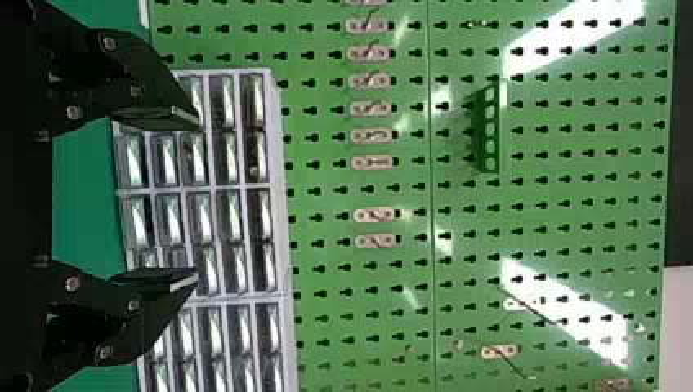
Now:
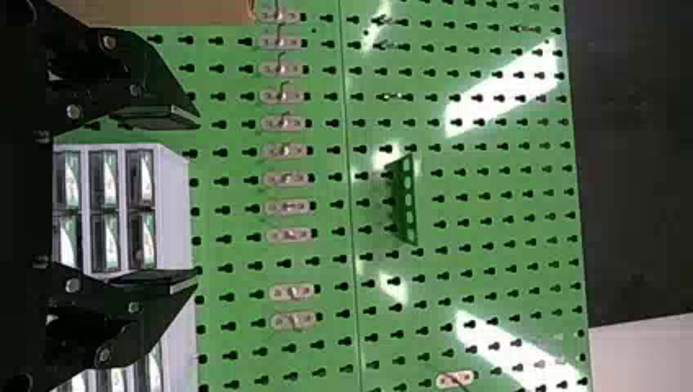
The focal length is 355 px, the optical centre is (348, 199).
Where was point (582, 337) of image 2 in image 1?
[656, 273]
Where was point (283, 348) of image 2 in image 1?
[365, 265]
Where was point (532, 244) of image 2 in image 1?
[611, 178]
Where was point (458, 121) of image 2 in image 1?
[543, 50]
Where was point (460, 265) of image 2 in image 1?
[534, 196]
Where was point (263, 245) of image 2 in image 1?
[349, 171]
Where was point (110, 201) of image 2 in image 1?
[229, 121]
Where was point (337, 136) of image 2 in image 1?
[420, 66]
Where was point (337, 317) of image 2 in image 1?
[415, 240]
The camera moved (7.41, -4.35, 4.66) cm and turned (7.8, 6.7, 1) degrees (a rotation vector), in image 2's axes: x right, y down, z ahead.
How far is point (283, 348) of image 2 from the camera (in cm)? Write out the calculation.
Same point in image 1: (365, 265)
Lens distortion: small
Corrected for the turn = (365, 265) rotated by (-7.8, -6.7, -1) degrees = (325, 317)
Disparity in x = 325 - 283 = 42 px
Pixels from centre = 325 - 348 = -23 px
Depth = (focal length * move right - pixels from centre * move ahead) / disparity = (355 * 7.41 - (-23) * 4.66) / 42 = (2630.55 - (-107.18)) / 42 = 2737.73 / 42 = 65.2 cm
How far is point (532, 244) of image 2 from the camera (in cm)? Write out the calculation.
Same point in image 1: (611, 178)
Lens distortion: small
Corrected for the turn = (611, 178) rotated by (-7.8, -6.7, -1) degrees = (552, 222)
Disparity in y = 222 - 244 = -22 px
Pixels from centre = 222 - 199 = 23 px
Depth = (focal length * move down - pixels from centre * move ahead) / disparity = (355 * (-4.35) - 23 * 4.66) / (-22) = (-1544.25 - 107.18) / (-22) = -1651.43 / (-22) = 75.1 cm
